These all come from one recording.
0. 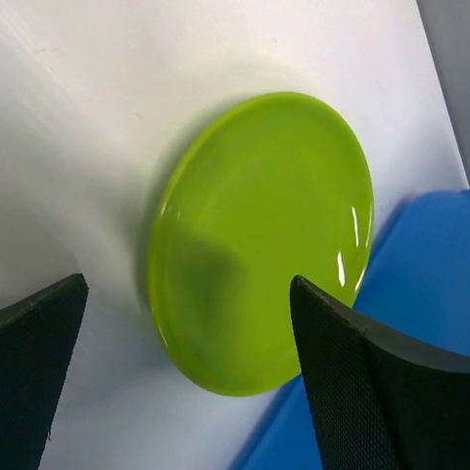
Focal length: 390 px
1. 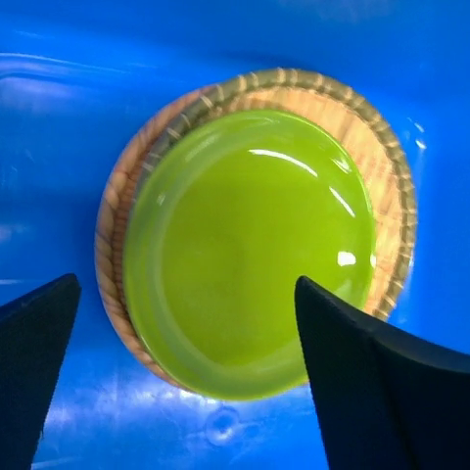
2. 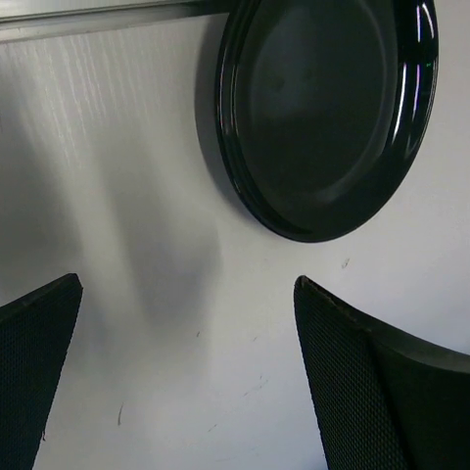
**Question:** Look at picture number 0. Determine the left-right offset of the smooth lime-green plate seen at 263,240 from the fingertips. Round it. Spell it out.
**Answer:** right four centimetres

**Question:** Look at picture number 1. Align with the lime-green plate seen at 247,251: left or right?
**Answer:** right

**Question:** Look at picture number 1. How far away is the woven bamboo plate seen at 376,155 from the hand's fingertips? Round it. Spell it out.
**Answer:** fourteen centimetres

